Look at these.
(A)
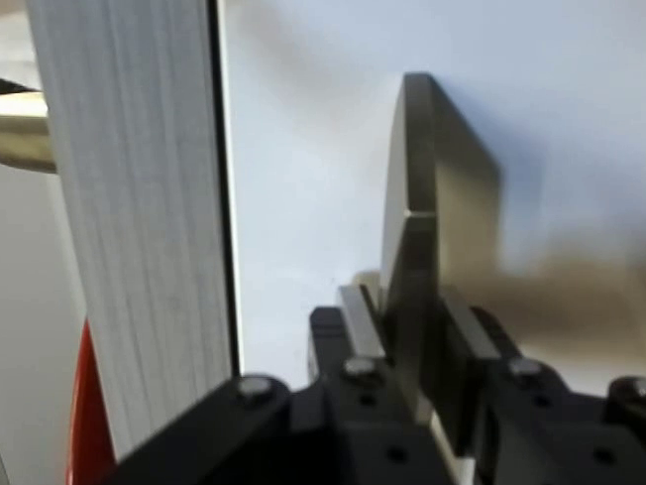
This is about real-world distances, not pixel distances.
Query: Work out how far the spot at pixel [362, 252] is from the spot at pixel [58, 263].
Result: ~83.2 centimeters
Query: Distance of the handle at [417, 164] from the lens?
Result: ~14.1 centimeters
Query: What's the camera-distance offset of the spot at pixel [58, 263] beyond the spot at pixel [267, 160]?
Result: ~76.3 centimeters
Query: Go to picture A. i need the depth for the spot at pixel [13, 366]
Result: ~104.4 centimeters
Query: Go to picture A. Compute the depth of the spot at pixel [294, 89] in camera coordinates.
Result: ~15.5 centimeters
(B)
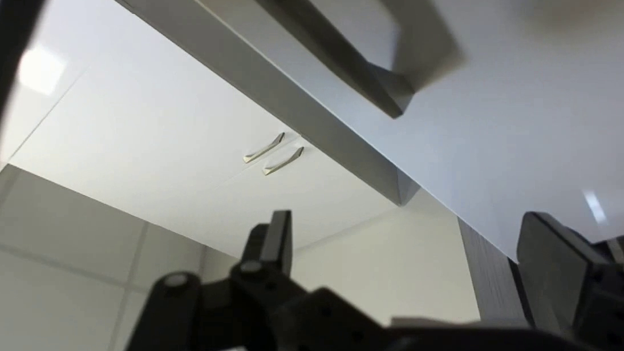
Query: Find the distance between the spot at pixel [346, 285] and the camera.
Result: ~157.0 centimeters
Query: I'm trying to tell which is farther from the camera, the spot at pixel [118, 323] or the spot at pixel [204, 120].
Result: the spot at pixel [118, 323]
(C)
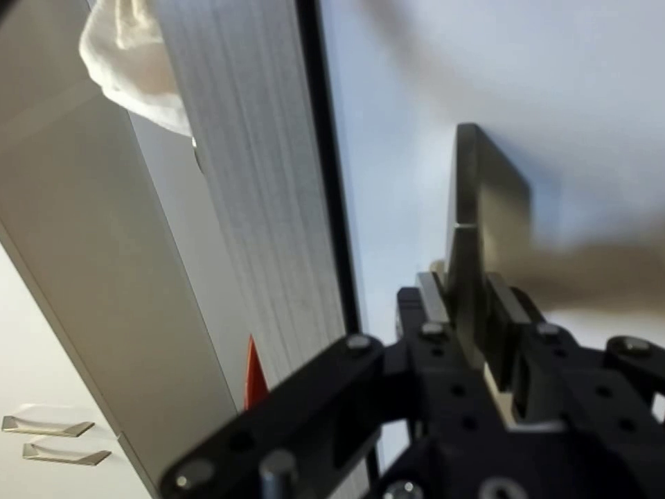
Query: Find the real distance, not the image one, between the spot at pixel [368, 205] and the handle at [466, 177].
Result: ~3.4 centimeters
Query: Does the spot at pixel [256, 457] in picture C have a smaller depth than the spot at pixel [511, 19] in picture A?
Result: yep
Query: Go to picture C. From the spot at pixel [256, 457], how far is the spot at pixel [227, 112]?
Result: ~9.6 centimeters
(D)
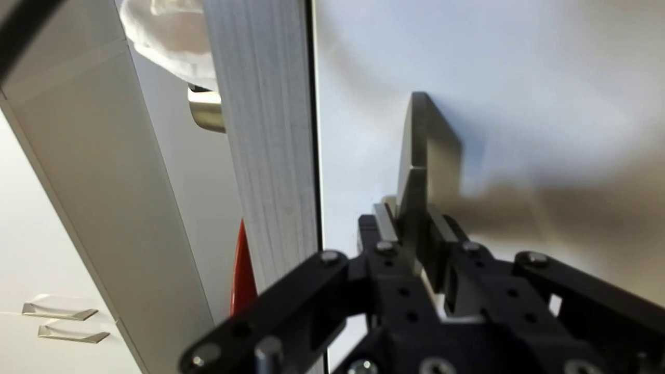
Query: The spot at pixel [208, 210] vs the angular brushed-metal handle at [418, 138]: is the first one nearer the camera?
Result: nope
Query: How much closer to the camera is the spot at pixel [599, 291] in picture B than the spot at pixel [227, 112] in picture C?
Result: 4.6 centimeters
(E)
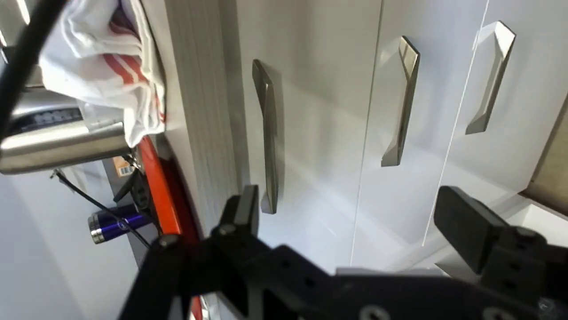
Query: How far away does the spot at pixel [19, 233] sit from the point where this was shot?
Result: ~81.0 centimeters
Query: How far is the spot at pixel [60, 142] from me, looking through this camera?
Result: ~56.2 centimeters
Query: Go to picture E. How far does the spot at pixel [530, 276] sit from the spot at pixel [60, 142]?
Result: ~65.8 centimeters
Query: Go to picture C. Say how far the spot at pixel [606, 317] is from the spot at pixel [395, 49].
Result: ~11.1 centimeters
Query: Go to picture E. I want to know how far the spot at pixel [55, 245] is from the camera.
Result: ~86.5 centimeters
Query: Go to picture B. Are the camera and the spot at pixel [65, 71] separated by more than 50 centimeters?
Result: yep
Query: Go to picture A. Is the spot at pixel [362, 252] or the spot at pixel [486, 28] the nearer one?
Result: the spot at pixel [486, 28]
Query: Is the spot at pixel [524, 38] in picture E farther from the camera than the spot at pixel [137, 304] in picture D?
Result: nope
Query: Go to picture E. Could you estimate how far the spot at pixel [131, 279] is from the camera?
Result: ~103.1 centimeters
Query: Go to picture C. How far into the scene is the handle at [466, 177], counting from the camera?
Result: ~13.9 centimeters
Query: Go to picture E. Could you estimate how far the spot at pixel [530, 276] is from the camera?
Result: ~8.9 centimeters
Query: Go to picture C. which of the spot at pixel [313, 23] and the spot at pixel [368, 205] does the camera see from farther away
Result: the spot at pixel [368, 205]
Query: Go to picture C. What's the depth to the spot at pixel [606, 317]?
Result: ~16.5 centimeters
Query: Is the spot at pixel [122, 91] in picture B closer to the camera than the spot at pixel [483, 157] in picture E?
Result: nope
